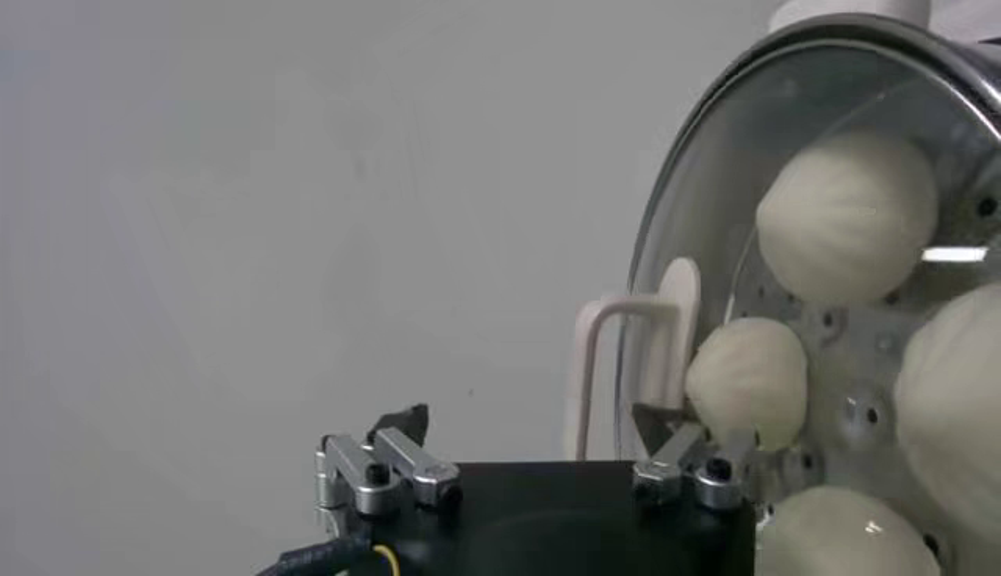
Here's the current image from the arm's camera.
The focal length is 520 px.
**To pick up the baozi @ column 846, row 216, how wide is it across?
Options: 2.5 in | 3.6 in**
2.5 in

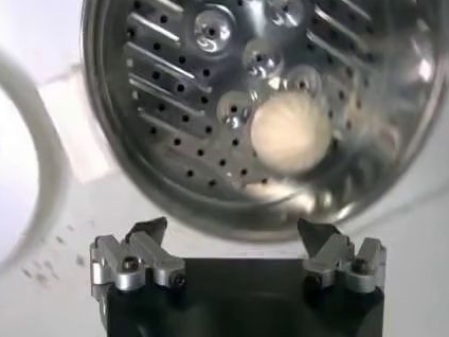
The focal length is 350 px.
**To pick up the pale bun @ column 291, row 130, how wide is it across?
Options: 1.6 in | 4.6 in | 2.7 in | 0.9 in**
2.7 in

